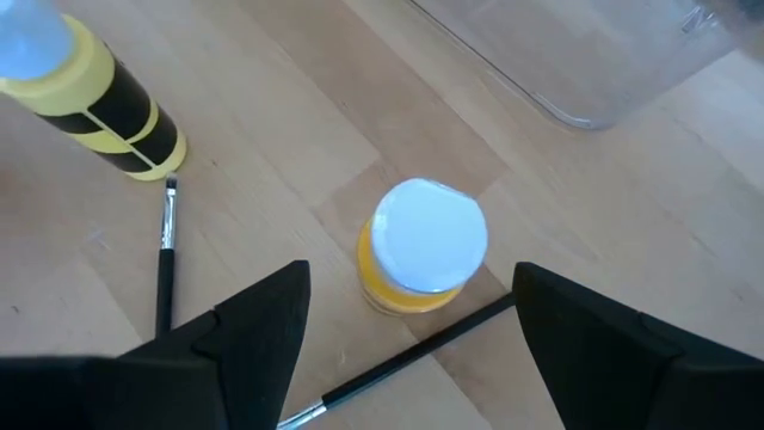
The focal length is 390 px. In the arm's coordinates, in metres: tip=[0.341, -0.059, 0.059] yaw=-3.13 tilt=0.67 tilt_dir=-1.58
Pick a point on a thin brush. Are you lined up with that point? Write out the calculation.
Thin brush: pixel (394, 366)
Where the gripper would land, going straight down: (417, 277)
Error right in the picture ≈ -0.003 m
Error up in the picture ≈ -0.029 m
Picture right, in the arm's axes = (cos(yaw), sin(yaw)) = (cos(-3.13), sin(-3.13)) = (-1.000, -0.012)
Picture up, in the arm's axes = (-sin(yaw), cos(yaw)) = (0.012, -1.000)
Move = error right × picture right + error up × picture up = -0.003 × (-1.000, -0.012) + (-0.029) × (0.012, -1.000) = (0.003, 0.029) m
New position = tip + move = (0.341, -0.059) + (0.003, 0.029) = (0.344, -0.030) m
Distance to move = √(0.003² + 0.029²) = 0.029 m
Lined up (within 0.02 m)? 0.029 ≥ 0.02, so no
